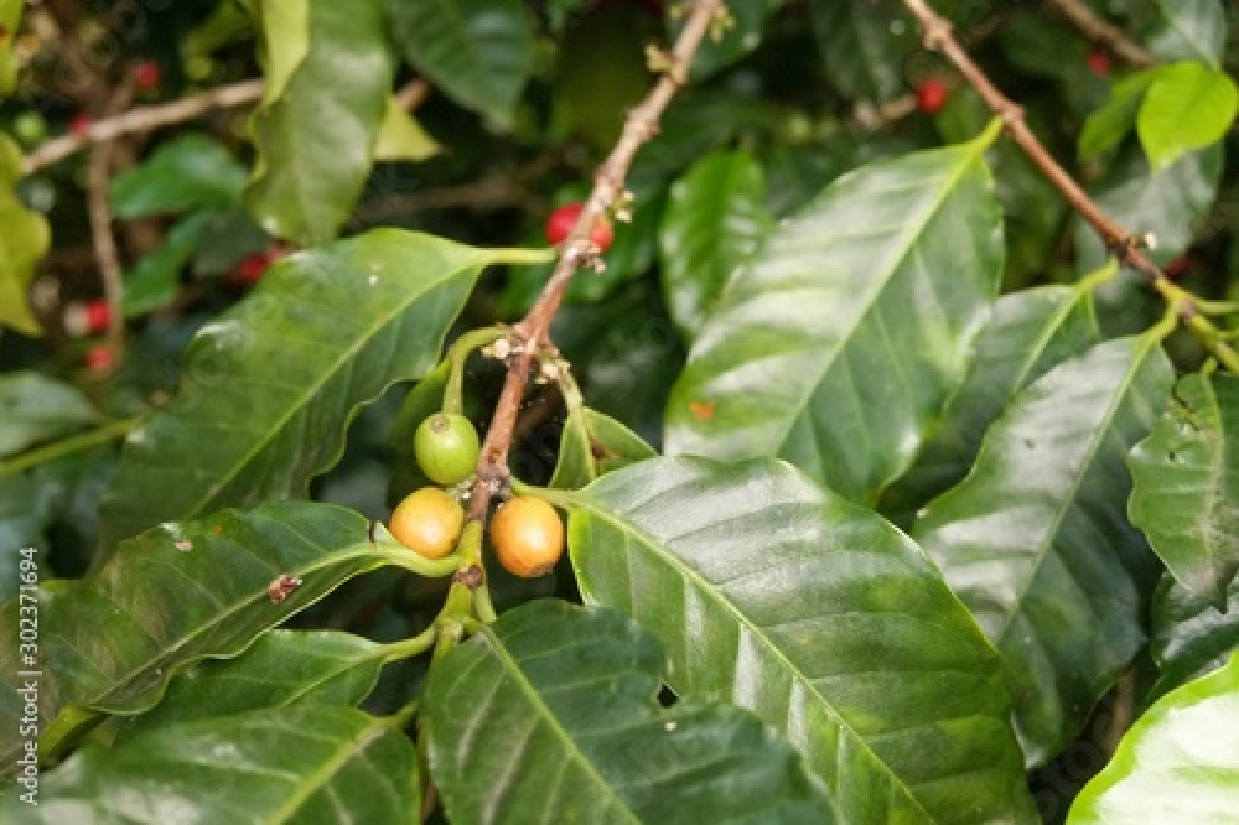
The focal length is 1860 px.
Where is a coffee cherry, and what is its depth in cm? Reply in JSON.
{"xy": [526, 536], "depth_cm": 31.7}
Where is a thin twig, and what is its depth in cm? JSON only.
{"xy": [142, 122], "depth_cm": 53.2}
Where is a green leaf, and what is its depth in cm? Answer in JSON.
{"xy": [1056, 533], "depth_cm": 35.2}
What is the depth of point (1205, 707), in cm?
28.4
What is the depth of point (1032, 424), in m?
0.360
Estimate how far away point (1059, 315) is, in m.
0.389
